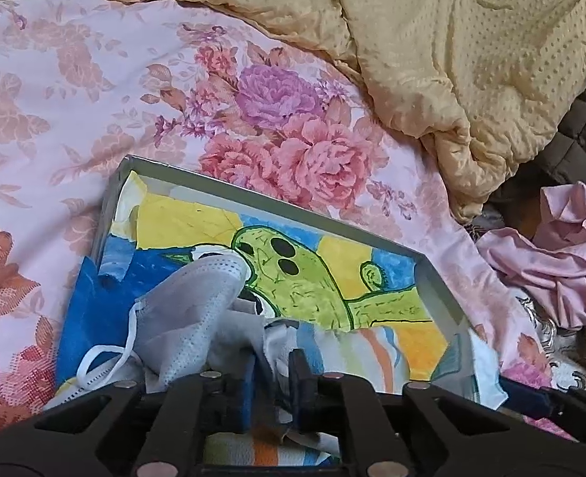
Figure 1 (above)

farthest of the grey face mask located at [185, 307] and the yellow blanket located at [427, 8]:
the yellow blanket
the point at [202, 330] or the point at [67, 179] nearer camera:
the point at [202, 330]
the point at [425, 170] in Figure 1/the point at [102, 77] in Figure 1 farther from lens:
the point at [425, 170] in Figure 1
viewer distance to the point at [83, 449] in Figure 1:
58 mm
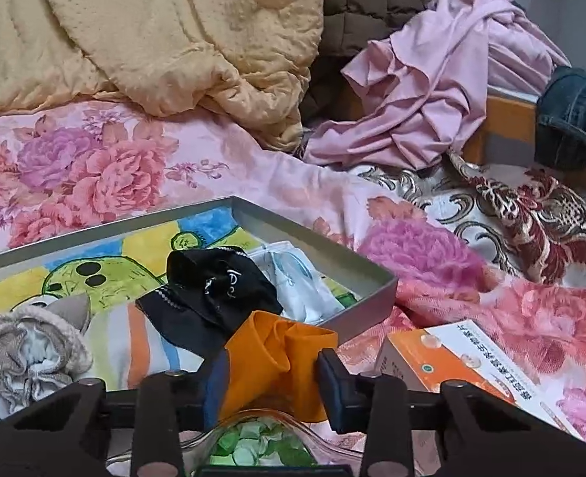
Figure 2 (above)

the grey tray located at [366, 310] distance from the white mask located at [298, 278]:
55 mm
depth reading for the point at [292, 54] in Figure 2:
655 mm
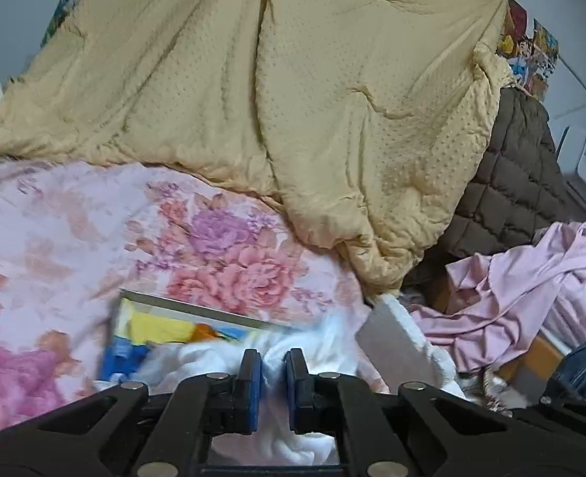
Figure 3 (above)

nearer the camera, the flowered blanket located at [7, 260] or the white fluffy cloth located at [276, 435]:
the white fluffy cloth
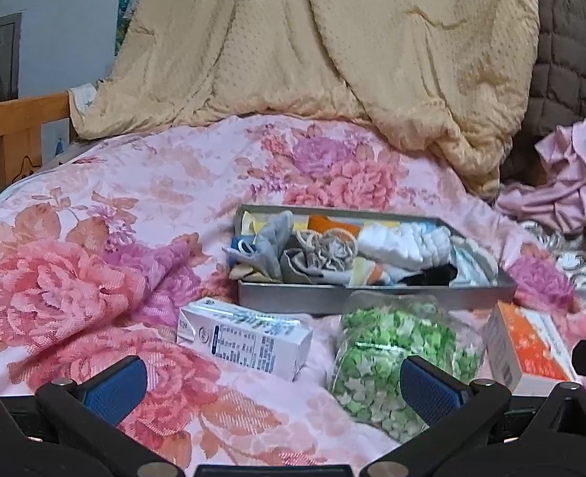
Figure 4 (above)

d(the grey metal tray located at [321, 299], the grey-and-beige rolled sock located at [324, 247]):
56 mm
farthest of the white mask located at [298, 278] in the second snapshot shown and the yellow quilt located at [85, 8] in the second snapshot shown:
the yellow quilt
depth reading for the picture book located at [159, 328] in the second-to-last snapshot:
503 mm
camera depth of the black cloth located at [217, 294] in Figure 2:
251 mm
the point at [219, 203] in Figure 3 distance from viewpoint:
780 mm
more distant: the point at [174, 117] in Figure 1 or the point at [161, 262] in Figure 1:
the point at [174, 117] in Figure 1
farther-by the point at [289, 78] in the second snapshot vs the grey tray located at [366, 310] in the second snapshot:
389 mm
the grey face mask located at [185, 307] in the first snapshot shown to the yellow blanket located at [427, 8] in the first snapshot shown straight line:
853 mm
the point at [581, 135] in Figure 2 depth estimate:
342 mm
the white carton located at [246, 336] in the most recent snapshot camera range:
318 mm
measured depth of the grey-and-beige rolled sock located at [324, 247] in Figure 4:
421 mm
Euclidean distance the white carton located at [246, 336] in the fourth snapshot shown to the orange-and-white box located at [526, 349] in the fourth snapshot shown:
269 mm
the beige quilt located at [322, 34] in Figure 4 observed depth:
975 mm
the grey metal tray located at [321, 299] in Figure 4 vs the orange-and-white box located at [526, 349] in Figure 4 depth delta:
82 mm
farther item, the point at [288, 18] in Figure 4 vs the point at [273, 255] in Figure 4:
the point at [288, 18] in Figure 4
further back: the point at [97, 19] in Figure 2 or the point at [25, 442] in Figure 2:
the point at [97, 19] in Figure 2
